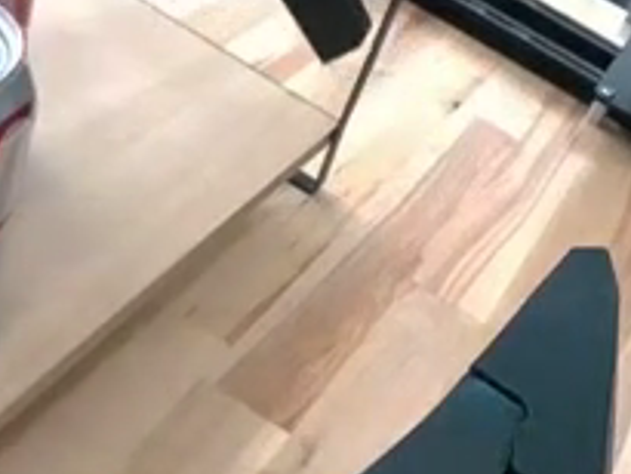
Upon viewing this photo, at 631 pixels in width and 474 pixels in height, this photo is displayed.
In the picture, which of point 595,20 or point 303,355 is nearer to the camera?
point 303,355

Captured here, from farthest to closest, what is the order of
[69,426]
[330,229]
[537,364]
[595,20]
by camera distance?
1. [595,20]
2. [330,229]
3. [69,426]
4. [537,364]

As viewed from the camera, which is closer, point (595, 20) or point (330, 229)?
point (330, 229)

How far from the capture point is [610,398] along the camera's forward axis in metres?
0.068

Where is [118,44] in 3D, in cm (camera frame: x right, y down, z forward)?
(-9.5, -9.6, 51.6)

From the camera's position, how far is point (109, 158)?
457 mm

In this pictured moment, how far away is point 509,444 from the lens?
0.208 feet

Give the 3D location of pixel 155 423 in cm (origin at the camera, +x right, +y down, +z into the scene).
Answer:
(-6.0, 7.2, 42.5)

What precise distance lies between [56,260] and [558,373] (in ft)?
1.171

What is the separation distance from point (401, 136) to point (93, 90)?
0.197 metres

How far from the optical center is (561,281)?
9.0cm

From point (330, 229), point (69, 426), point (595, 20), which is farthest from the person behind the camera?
point (595, 20)

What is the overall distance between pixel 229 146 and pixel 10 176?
186mm

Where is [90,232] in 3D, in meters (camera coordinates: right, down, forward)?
(-0.086, -0.003, 0.425)

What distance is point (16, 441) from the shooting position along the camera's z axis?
1.325ft

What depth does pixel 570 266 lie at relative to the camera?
0.094 meters

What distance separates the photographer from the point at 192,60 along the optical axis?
0.525 meters

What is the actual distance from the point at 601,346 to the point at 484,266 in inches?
18.66

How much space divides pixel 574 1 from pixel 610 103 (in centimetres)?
15.6

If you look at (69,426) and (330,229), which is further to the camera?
(330,229)

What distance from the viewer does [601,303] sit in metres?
0.086

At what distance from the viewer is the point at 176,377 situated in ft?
1.457

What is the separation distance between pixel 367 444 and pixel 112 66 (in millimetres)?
217
